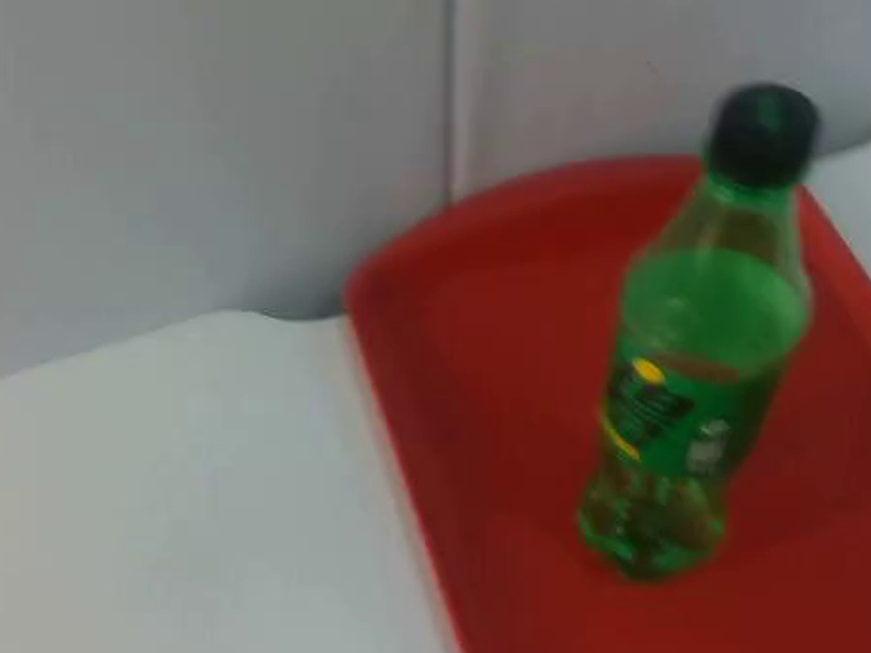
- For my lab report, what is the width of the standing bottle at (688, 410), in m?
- 0.059 m wide.
